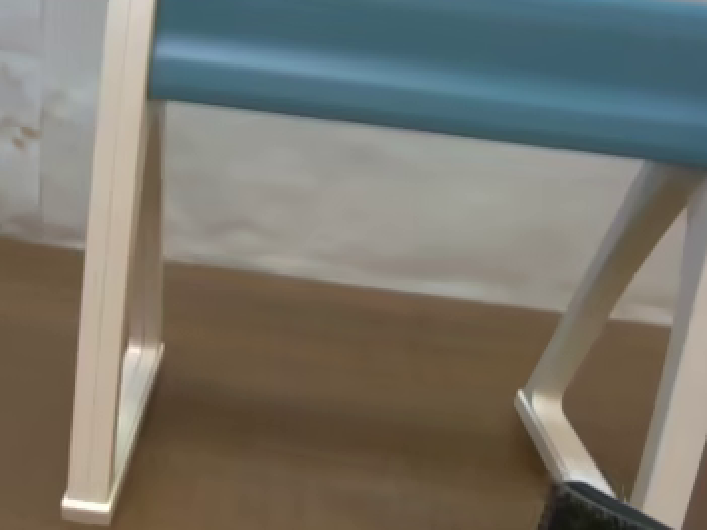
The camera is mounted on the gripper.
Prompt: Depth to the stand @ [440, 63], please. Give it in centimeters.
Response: 31.1 cm

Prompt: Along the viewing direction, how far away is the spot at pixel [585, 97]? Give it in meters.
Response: 0.320 m

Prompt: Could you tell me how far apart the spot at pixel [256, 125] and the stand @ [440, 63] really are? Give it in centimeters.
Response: 31.3 cm

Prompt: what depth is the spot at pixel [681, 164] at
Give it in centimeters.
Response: 33.0 cm

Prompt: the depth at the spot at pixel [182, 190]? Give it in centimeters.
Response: 60.8 cm

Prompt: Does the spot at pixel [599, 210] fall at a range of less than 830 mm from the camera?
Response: yes

